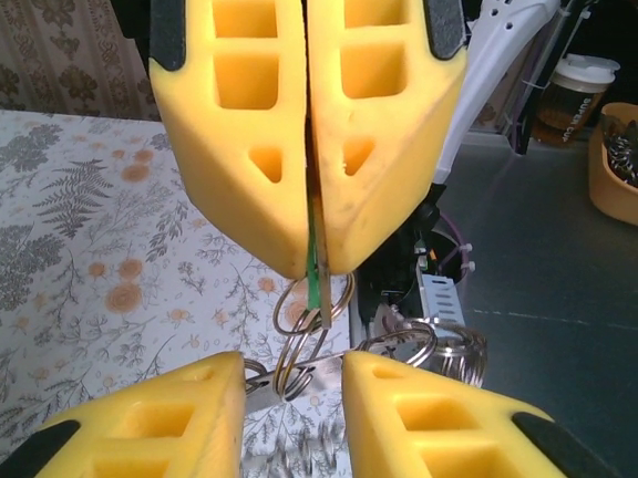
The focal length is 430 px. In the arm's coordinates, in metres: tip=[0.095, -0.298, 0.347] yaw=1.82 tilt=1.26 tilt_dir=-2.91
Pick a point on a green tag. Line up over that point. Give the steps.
Green tag: pixel (314, 270)
Spot straight below the gripper: (295, 370)
Offset right in the image ≈ 0.001 m
Offset up in the image ≈ 0.001 m
Image right, in the arm's axes = (cos(yaw), sin(yaw)) = (cos(1.82), sin(1.82)) = (-0.247, 0.969)
Image up, in the arm's axes = (-sin(yaw), cos(yaw)) = (-0.969, -0.247)
Move = offset right × image right + offset up × image up = 0.001 × (-0.247, 0.969) + 0.001 × (-0.969, -0.247) = (-0.001, 0.001) m
New position = tip + move = (0.095, -0.298) + (-0.001, 0.001) = (0.094, -0.297) m
Length of the move = √((-0.001)² + 0.001²) = 0.001 m
Lined up before the move (within 0.02 m)? 0.001 < 0.02, so yes
